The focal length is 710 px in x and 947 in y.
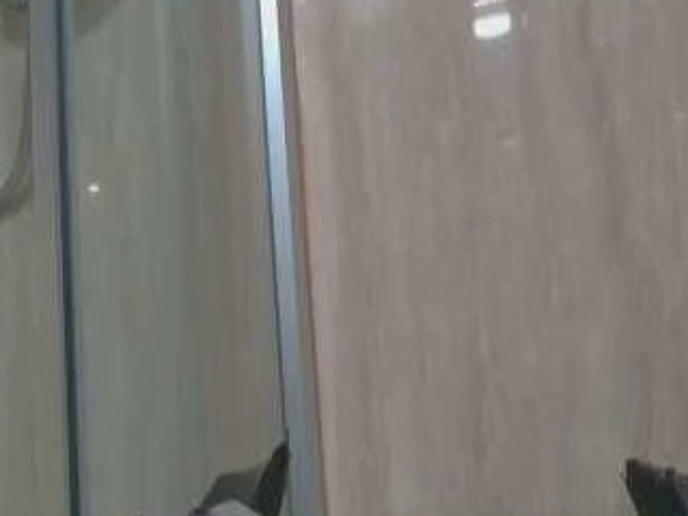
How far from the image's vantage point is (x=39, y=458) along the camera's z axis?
1.424 ft

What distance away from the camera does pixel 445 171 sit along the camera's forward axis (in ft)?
2.729

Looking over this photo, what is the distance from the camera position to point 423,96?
0.850 metres

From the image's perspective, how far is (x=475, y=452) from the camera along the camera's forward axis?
777mm

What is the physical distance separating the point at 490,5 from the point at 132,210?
1.610 feet

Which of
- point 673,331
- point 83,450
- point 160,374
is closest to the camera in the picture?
point 83,450

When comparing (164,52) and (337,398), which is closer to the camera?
(164,52)

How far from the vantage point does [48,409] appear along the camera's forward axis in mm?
442

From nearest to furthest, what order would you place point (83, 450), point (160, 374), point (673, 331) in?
point (83, 450), point (160, 374), point (673, 331)

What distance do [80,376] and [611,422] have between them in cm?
54.3

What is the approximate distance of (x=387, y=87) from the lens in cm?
86.3

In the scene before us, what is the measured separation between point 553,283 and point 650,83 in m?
0.210

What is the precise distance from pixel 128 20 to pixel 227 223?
19.1 centimetres

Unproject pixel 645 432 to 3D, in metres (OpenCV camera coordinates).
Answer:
(0.330, 0.143, 0.734)

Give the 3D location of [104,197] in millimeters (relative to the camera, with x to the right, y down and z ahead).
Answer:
(-165, -32, 512)

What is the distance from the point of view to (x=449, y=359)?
80.0 cm

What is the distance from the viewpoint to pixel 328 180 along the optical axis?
0.866 meters

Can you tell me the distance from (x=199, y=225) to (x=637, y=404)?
0.481 metres

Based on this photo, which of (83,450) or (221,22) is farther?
(221,22)

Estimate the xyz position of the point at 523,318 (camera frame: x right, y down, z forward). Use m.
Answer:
(0.204, 0.051, 0.785)

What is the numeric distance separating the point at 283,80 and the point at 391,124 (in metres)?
0.136

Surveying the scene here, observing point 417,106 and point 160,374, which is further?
point 417,106

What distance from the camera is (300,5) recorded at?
35.60 inches
